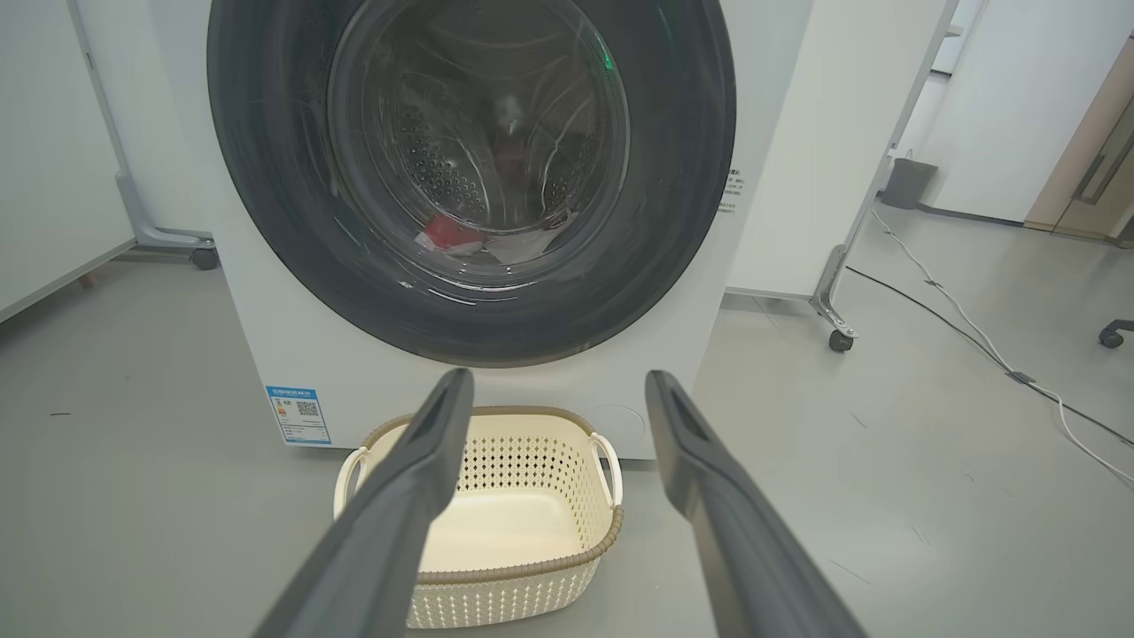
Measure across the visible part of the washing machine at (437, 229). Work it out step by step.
Physical size ≈ 56.6 cm
Endpoints: (213, 229), (741, 229)
Size in the image = 741 - 213 = 528 px
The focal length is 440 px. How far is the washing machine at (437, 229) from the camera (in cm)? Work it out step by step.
Distance = focal length × physical size / size in the image = 440 × 56.6 / 528 = 47.2 cm
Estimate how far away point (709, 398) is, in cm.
85.4
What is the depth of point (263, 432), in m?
0.663
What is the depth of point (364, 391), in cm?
56.6
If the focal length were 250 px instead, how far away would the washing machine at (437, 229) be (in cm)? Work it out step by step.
Distance = focal length × physical size / size in the image = 250 × 56.6 / 528 = 26.8 cm
